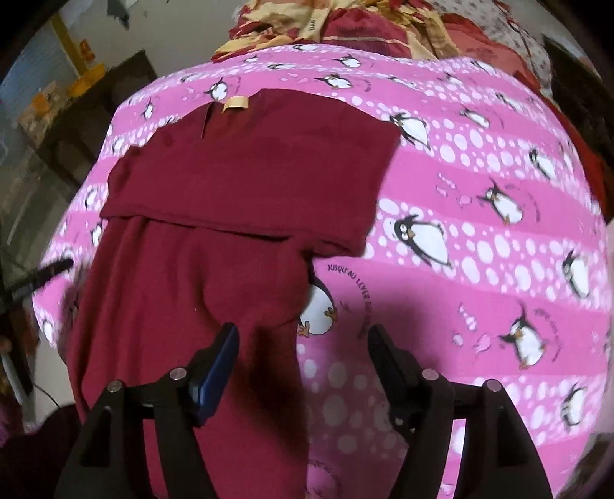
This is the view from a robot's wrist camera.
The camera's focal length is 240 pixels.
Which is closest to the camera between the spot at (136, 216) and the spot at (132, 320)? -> The spot at (132, 320)
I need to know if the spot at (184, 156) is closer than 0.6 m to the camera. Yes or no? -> Yes
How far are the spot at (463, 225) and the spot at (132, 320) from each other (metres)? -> 0.336 m
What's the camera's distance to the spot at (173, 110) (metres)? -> 0.314 m
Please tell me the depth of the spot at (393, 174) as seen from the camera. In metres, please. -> 0.205 m
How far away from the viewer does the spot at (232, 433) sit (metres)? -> 0.125 m
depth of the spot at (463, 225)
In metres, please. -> 0.183 m
